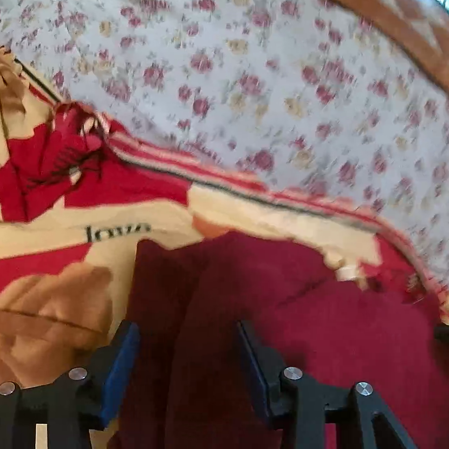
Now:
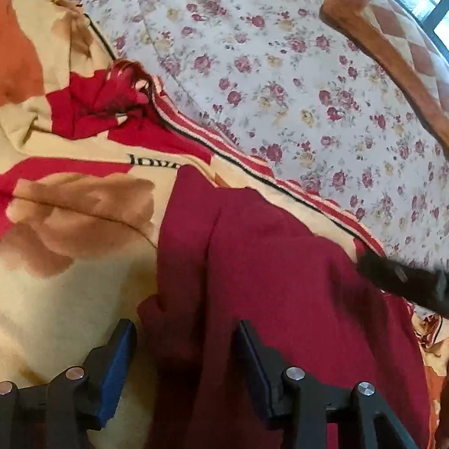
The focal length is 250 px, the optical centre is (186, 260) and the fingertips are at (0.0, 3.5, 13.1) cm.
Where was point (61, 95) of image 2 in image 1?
[4, 173]
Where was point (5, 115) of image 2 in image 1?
out of view
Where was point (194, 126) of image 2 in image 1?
[162, 155]
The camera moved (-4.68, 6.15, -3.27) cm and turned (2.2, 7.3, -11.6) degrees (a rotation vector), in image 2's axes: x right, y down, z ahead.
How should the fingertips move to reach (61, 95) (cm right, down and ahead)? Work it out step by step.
Match in image 1: (4, 173)
Lens distortion: too large to triangulate
Depth by eye ≈ 19.9 cm
Right of the camera ≈ -13.4 cm
Down from the camera ≈ -17.7 cm
From the fingertips = (right, down, depth) - fingertips = (-13.4, -17.7, 19.9) - (0.0, 3.5, 13.1) = (-13.4, -21.2, 6.8) cm
Would the fingertips close on that exact spot? no
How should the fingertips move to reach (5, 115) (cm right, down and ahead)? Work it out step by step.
Match in image 1: out of view, so can't triangulate
Depth by eye ≈ 15.1 cm
Right of the camera ≈ -16.3 cm
Down from the camera ≈ -13.1 cm
From the fingertips = (right, down, depth) - fingertips = (-16.3, -13.1, 15.1) - (0.0, 3.5, 13.1) = (-16.3, -16.6, 2.0) cm
Would the fingertips close on that exact spot? no
